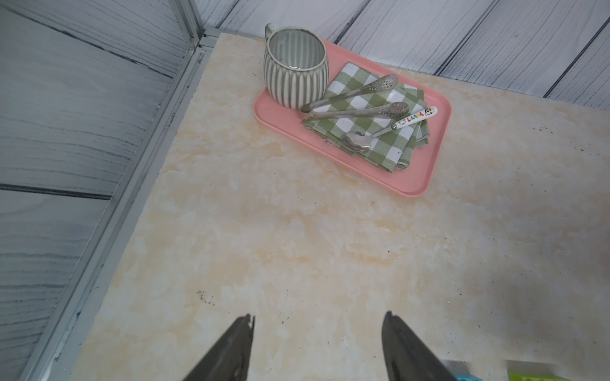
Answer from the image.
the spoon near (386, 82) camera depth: 36.7 centimeters
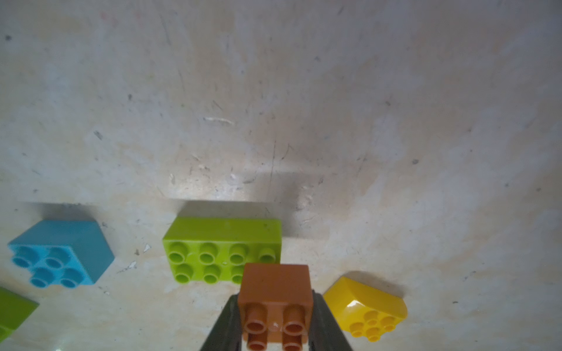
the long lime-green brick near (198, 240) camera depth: 10.4 centimeters
